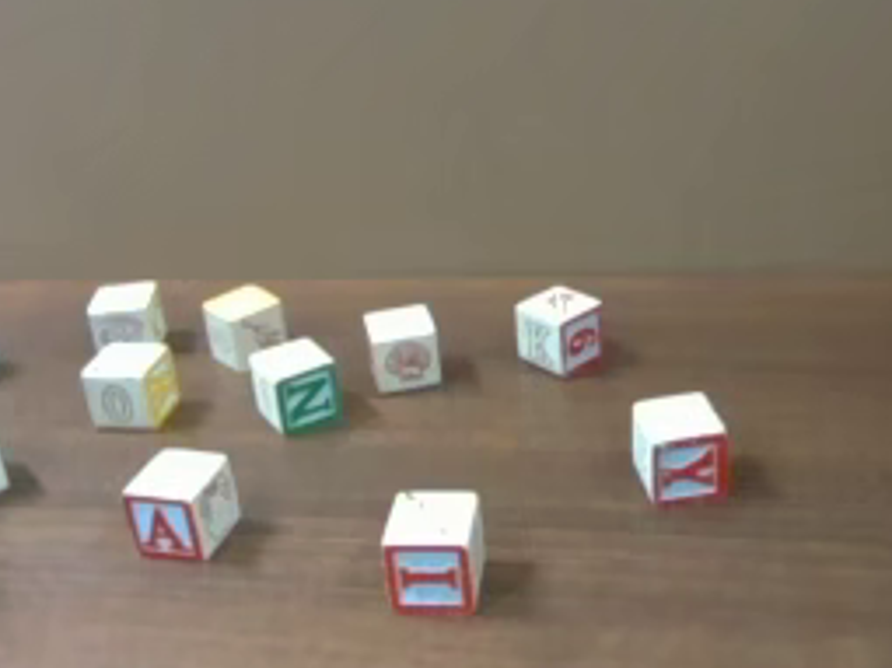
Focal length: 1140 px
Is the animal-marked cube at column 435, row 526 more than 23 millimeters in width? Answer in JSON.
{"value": true}
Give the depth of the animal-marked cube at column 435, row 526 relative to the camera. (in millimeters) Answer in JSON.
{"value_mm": 382}
